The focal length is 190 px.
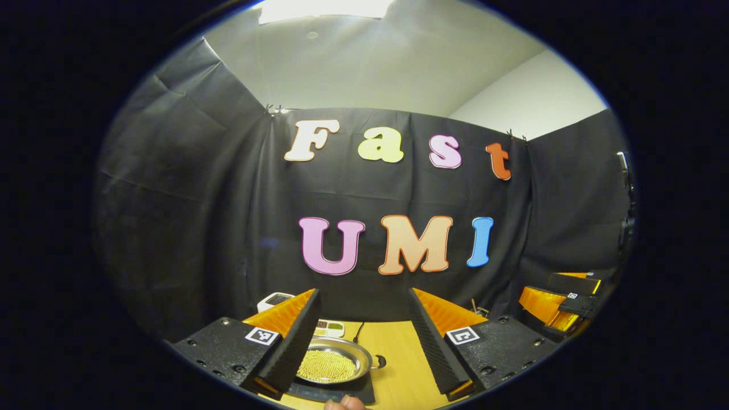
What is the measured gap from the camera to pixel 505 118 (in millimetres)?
861

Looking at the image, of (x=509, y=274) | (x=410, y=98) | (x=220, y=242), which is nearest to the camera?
(x=220, y=242)

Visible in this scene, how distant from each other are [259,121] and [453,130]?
1.132 m

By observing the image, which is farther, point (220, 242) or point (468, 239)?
point (468, 239)

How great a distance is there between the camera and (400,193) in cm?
81.9

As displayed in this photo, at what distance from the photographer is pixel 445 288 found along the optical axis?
30.16 inches

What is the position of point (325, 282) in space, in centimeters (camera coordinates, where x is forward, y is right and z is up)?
(75.8, -18.5, -38.8)

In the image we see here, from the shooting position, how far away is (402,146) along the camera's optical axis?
0.866m

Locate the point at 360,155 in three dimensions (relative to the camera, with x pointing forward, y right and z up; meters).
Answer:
(0.858, -0.027, 0.293)

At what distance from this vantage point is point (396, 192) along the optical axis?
821 mm

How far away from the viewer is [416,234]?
0.781 m

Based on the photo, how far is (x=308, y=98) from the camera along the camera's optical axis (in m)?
1.122

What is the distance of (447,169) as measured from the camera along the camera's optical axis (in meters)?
0.834

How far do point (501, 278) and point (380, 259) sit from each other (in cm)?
71.7

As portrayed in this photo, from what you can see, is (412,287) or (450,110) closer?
(412,287)

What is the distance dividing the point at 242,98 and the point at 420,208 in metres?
1.149

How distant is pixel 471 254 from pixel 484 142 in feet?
2.472

